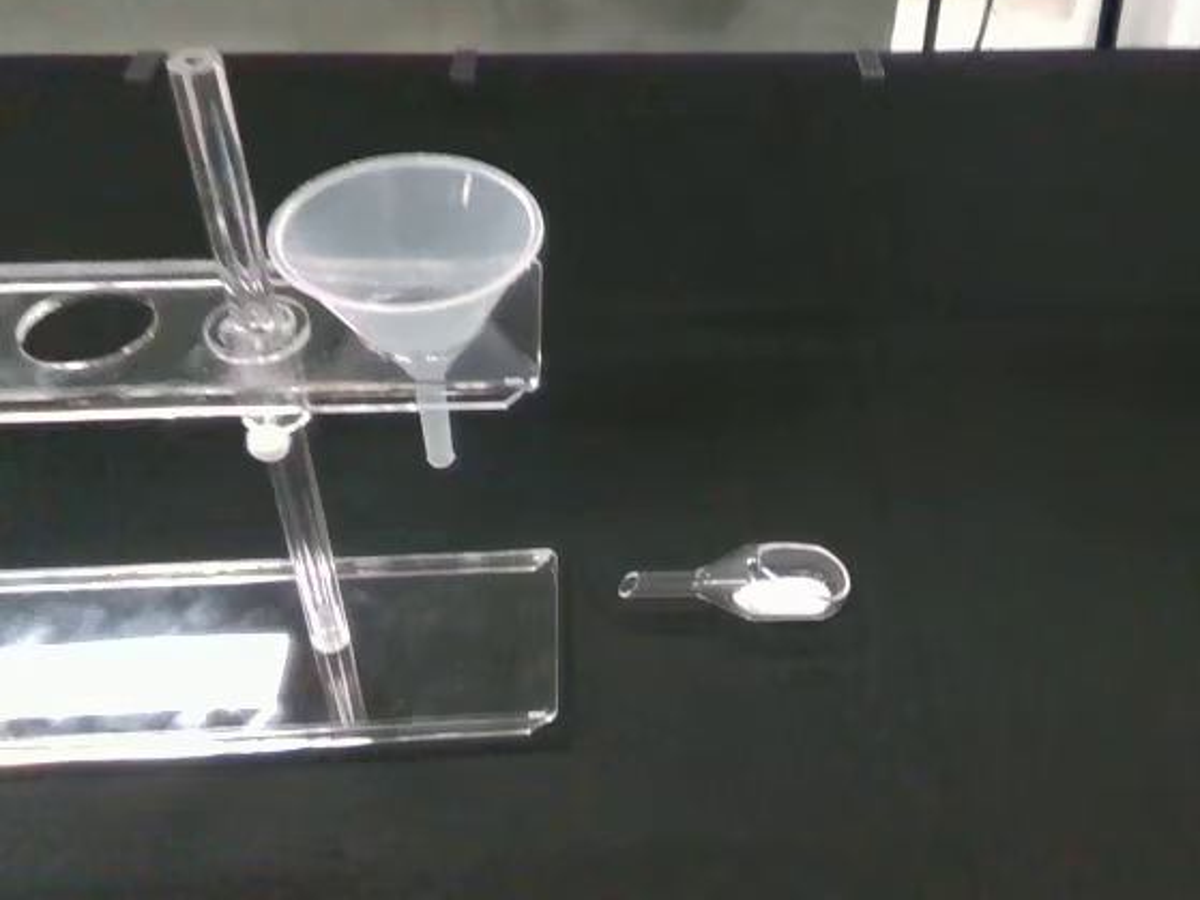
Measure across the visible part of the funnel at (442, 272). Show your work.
True size ≈ 7.5 cm
Edge pixels: (361, 337), (533, 201)
Size in pixels = sqrt((533 - 361)^2 + (337 - 201)^2) = 219 px
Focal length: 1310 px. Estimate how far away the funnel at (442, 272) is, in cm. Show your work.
Distance = focal length * true size / size in pixels = 1310 * 7.5 / 219 = 44.9 cm
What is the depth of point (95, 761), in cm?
53.4
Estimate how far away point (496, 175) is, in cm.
46.4
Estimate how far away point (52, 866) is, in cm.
50.0
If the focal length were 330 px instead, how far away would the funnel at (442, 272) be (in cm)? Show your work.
Distance = focal length * true size / size in pixels = 330 * 7.5 / 219 = 11.3 cm
